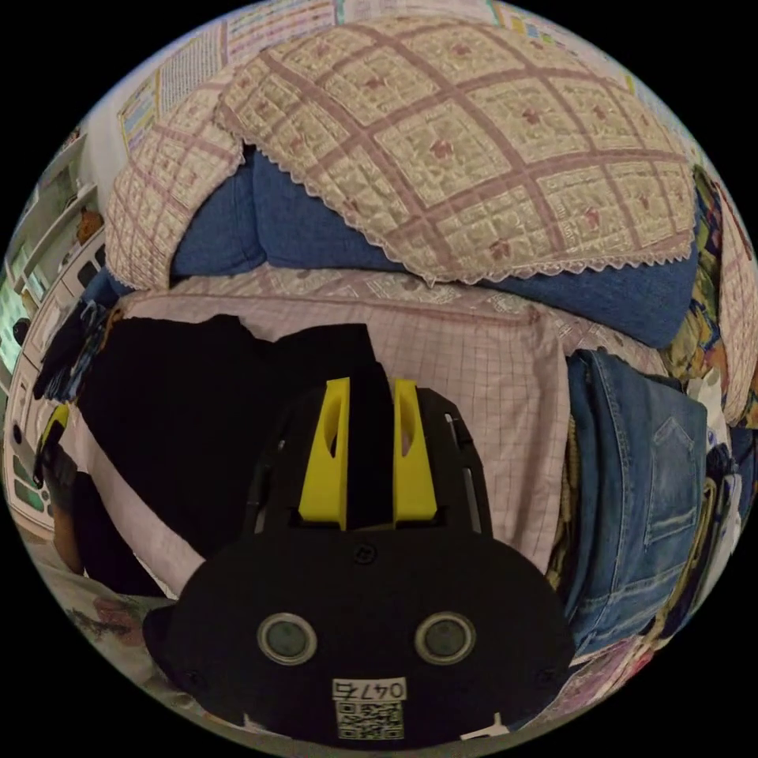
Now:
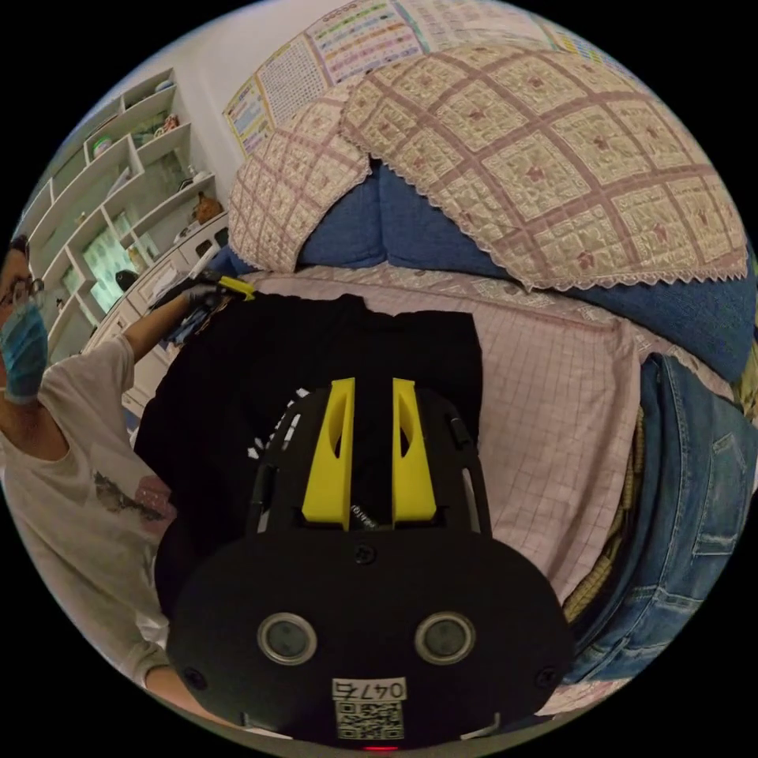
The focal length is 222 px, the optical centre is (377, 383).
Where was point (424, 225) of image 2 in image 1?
[301, 219]
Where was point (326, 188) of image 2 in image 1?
[193, 186]
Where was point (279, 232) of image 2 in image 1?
[148, 245]
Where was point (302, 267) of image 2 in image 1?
[178, 280]
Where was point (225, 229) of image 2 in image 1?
[102, 247]
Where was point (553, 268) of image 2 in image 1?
[460, 259]
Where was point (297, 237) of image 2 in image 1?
[165, 248]
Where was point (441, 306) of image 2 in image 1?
[330, 318]
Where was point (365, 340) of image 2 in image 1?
[246, 379]
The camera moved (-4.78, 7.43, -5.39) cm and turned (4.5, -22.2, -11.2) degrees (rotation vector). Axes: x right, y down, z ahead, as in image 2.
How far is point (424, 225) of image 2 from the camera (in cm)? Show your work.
Match in image 1: (301, 219)
Lens distortion: too large to triangulate
Depth by eye ≈ 41.8 cm
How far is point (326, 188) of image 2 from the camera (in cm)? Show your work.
Match in image 1: (193, 186)
Lens distortion: too large to triangulate
Depth by eye ≈ 50.9 cm
